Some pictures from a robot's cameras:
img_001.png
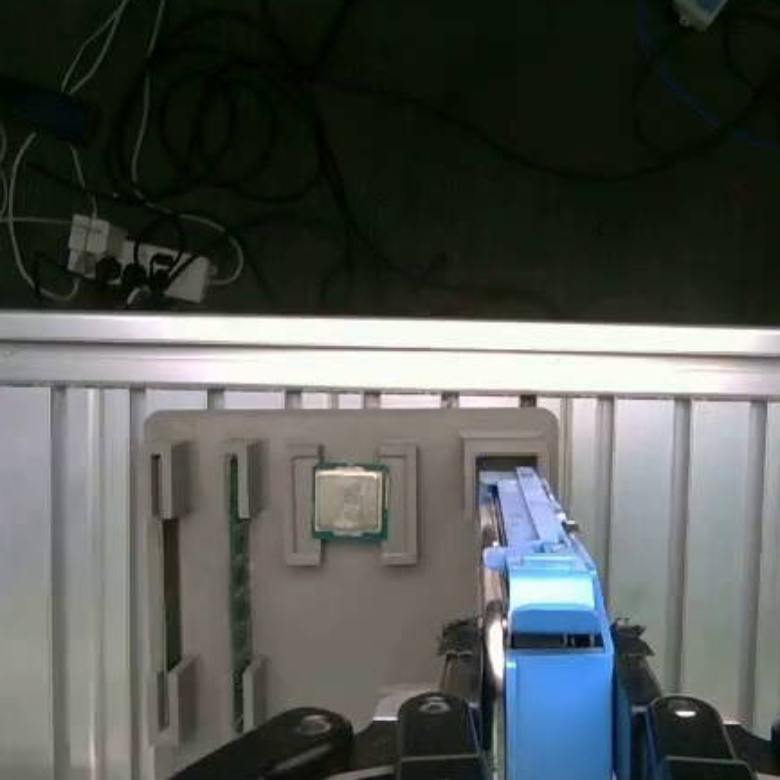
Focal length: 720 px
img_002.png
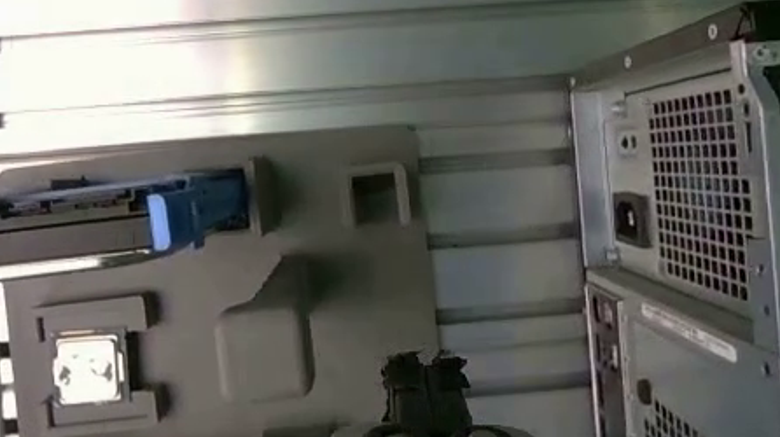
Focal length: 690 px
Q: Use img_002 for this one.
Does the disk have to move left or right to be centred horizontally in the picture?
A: right
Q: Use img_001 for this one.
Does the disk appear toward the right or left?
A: right
